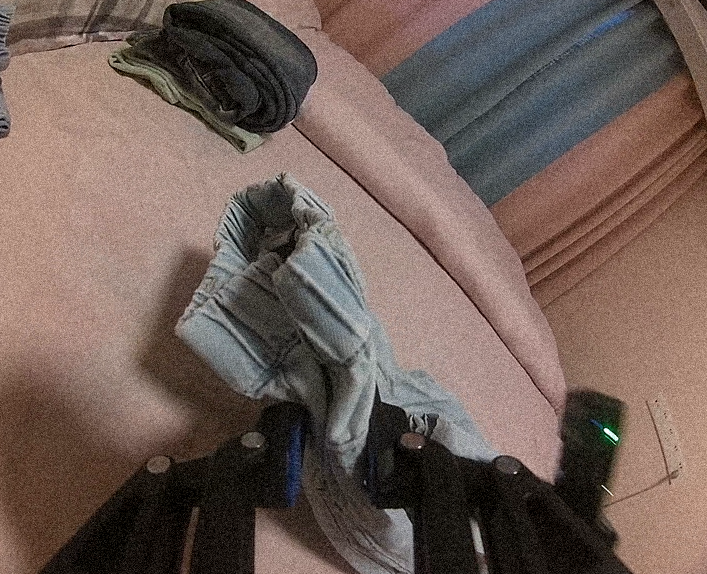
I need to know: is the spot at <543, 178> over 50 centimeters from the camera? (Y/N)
Y
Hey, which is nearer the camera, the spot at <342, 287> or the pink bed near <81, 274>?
the spot at <342, 287>
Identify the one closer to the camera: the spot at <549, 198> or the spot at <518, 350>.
the spot at <518, 350>
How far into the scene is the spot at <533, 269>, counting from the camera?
148.7 centimeters
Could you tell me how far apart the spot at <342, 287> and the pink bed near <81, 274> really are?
15.2 centimeters
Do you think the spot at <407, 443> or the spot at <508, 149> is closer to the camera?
the spot at <407, 443>
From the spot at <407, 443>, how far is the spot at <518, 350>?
78.0 centimeters
